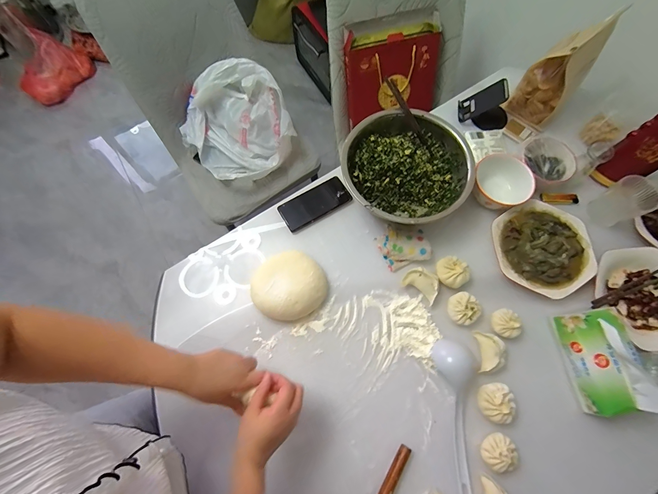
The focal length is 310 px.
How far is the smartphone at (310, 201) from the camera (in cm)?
69.0
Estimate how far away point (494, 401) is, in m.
0.535
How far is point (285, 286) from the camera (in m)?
0.581
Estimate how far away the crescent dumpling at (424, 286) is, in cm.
62.2
